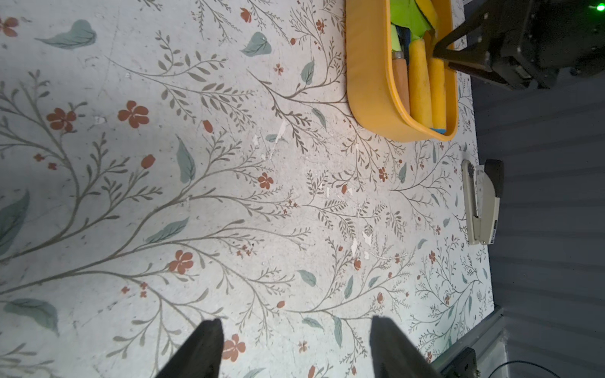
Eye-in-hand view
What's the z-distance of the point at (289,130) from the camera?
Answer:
About 24.0 centimetres
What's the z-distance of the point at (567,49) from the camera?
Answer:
About 23.4 centimetres
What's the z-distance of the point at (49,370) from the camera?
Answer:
About 12.5 centimetres
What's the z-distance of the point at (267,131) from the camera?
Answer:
About 22.4 centimetres
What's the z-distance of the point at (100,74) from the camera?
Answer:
About 14.9 centimetres
